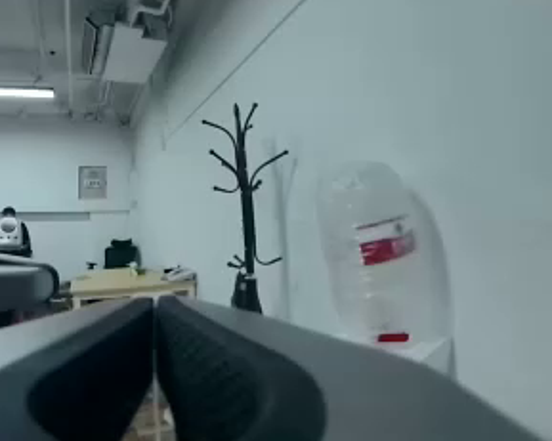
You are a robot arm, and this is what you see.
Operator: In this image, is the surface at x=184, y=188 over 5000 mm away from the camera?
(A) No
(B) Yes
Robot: (A)
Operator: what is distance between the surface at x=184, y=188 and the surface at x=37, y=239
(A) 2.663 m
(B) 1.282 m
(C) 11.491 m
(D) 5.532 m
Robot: (A)
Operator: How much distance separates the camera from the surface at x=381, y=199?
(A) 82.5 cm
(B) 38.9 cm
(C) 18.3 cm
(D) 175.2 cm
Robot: (A)
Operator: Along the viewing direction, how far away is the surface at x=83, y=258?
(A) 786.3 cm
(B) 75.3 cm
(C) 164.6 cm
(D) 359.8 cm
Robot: (D)
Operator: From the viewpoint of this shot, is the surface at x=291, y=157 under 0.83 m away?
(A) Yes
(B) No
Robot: (B)
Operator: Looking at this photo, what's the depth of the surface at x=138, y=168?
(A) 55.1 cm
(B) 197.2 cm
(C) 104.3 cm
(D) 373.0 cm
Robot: (D)
